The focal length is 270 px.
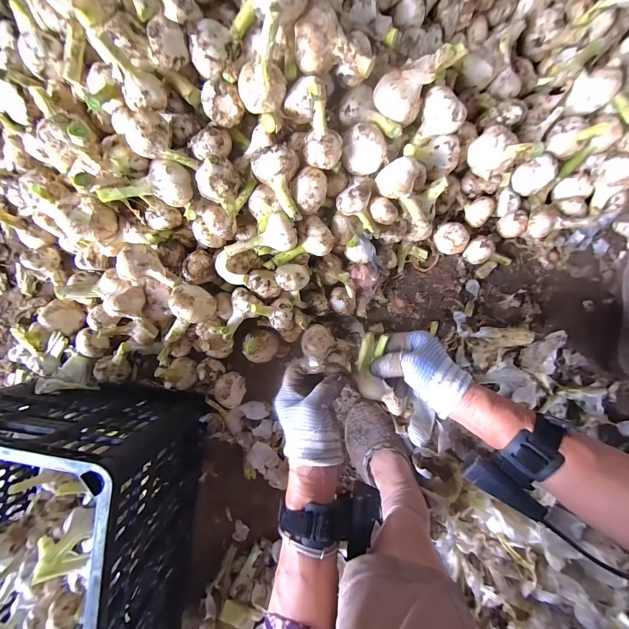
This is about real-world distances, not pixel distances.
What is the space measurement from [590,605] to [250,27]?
33.97 inches

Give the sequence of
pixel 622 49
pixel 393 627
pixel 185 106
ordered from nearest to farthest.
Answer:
pixel 393 627 < pixel 185 106 < pixel 622 49

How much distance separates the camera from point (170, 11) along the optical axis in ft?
1.05

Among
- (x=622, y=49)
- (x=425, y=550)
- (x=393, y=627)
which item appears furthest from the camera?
(x=622, y=49)

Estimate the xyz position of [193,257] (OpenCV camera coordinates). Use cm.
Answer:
(-18.5, -8.8, 41.7)

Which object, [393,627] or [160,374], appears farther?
[160,374]

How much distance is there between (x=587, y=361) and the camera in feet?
1.53

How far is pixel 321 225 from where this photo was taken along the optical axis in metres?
0.40

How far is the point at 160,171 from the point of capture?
35.6cm

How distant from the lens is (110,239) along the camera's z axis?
42.3cm

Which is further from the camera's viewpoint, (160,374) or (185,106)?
(160,374)

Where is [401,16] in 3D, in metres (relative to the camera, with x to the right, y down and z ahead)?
(0.121, -0.413, 0.379)

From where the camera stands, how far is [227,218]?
390mm

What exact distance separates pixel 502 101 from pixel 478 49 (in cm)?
8.0

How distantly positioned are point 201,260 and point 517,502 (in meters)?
0.48

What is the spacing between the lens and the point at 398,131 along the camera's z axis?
0.36 m

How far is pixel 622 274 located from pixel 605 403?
8.62 inches

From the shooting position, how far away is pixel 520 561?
0.40 m

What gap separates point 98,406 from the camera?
1.394 feet

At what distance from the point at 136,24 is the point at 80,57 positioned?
9.3cm

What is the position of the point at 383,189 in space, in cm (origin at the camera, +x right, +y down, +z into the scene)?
(9.5, -17.2, 37.4)

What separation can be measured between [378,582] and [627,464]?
22.4 cm

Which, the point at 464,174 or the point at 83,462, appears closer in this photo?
the point at 83,462
